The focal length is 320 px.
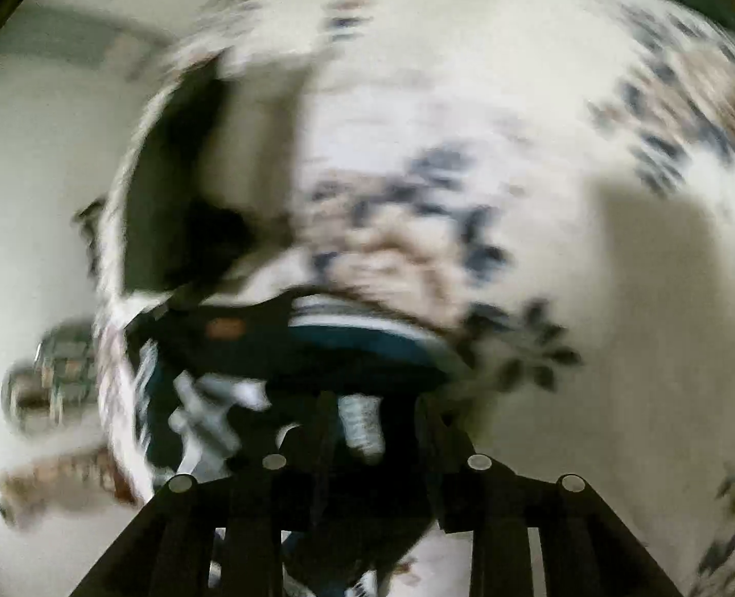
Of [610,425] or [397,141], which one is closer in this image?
[610,425]

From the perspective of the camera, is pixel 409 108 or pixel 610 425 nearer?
pixel 610 425

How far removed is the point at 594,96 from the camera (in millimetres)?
91

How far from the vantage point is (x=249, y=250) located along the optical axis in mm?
197

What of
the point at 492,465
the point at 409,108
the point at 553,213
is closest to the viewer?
the point at 492,465

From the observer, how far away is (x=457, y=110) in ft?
0.42

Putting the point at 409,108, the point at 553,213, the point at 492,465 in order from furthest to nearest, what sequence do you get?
the point at 409,108
the point at 553,213
the point at 492,465

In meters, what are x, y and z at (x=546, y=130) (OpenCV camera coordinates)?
(0.074, -0.072, 0.104)

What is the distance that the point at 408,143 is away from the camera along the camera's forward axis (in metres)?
0.14

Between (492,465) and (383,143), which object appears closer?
(492,465)

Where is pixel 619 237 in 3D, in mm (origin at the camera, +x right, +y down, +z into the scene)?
(89, -24, 85)

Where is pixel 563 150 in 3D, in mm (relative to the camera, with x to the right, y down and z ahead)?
(78, -61, 100)

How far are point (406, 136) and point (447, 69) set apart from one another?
4.8 cm

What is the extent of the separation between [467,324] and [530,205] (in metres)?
0.05

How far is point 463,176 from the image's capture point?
4.86 inches

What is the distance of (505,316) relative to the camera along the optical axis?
0.11 metres

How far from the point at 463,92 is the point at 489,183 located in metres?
0.06

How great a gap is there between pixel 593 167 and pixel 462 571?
18.2 cm

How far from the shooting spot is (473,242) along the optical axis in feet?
0.39

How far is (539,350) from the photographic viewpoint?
0.10 meters

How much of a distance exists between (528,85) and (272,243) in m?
0.17

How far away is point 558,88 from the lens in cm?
10.1

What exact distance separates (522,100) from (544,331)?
0.10 metres
